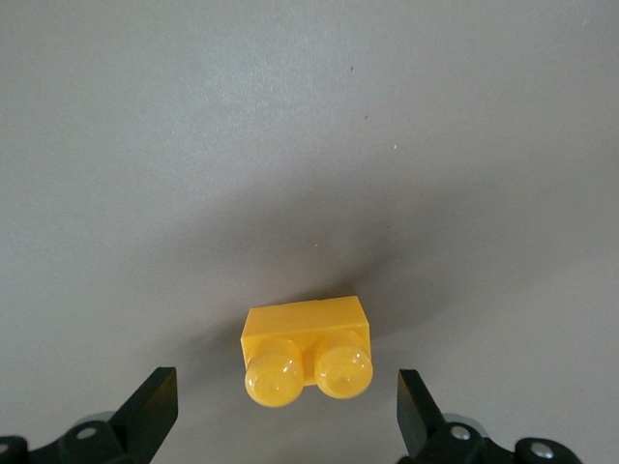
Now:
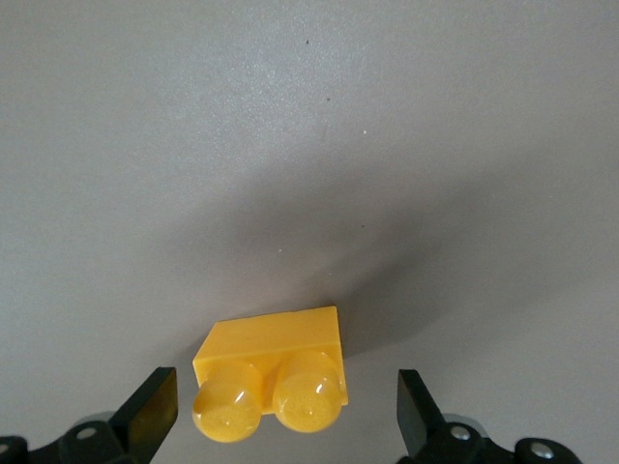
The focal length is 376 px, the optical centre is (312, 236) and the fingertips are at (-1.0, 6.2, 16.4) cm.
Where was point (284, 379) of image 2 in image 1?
[324, 352]
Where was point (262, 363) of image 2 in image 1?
[301, 341]
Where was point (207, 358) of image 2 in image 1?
[253, 335]
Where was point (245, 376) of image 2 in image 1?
[287, 351]
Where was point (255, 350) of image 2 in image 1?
[295, 329]
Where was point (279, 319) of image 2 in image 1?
[308, 305]
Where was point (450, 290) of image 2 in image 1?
[456, 282]
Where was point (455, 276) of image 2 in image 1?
[460, 271]
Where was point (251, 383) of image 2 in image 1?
[293, 357]
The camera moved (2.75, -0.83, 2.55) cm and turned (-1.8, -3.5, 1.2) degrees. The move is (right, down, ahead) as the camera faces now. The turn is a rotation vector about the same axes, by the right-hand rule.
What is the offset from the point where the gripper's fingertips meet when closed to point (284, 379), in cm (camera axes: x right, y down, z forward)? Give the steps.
In image 1: (324, 352)
Lens distortion: small
Without the rotation = (324, 352) rotated by (1.8, 3.5, -1.2) degrees = (349, 339)
Disparity in x = 349 - 284 = 65 px
Pixels from centre = 349 - 312 = 37 px
Depth = (focal length × move right - pixels from centre × move ahead) / disparity = (376 × 2.75 - 37 × 2.55) / 65 = (1034 - 94.35) / 65 = 939.65 / 65 = 14.5 cm
Right of the camera = (x - centre x) × depth / focal length = (284 - 312) × 14.5 / 376 = -1.1 cm
Down from the camera = (y - centre y) × depth / focal length = (379 - 236) × 14.5 / 376 = 5.5 cm
Offset = (right, down, depth) - fingertips = (-1.1, 5.5, 14.5) - (-1.0, 6.2, 16.4) = (-0.1, -0.7, -1.9) cm
Is that point where the fingertips would close? yes
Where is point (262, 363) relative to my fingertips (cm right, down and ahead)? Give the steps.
In image 1: (301, 341)
Lens distortion: small
Without the rotation = (301, 341) rotated by (1.8, 3.5, -1.2) degrees = (326, 328)
Disparity in x = 326 - 262 = 64 px
Pixels from centre = 326 - 312 = 14 px
Depth = (focal length × move right - pixels from centre × move ahead) / disparity = (376 × 2.75 - 14 × 2.55) / 64 = (1034 - 35.7) / 64 = 998.3 / 64 = 15.6 cm
Right of the camera = (x - centre x) × depth / focal length = (262 - 312) × 15.6 / 376 = -2.1 cm
Down from the camera = (y - centre y) × depth / focal length = (363 - 236) × 15.6 / 376 = 5.3 cm
Offset = (right, down, depth) - fingertips = (-2.1, 5.3, 15.6) - (-1.0, 6.2, 16.4) = (-1.1, -0.9, -0.8) cm
Is that point where the fingertips would close? maybe
